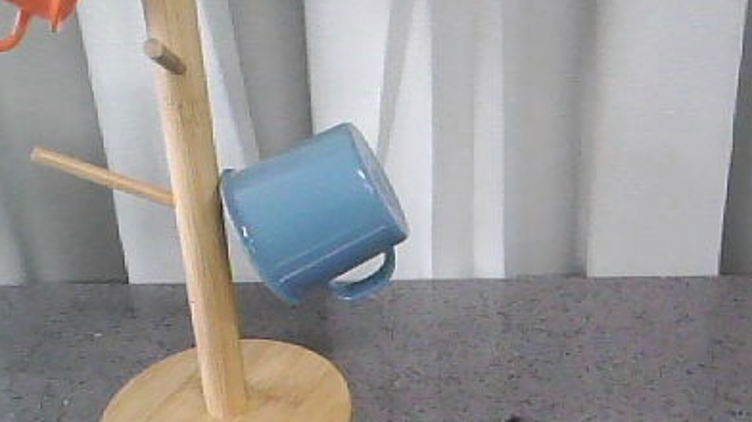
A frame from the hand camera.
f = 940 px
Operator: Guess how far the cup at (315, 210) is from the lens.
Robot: roughly 44.5 cm
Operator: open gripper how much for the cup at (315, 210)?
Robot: roughly 7.4 cm
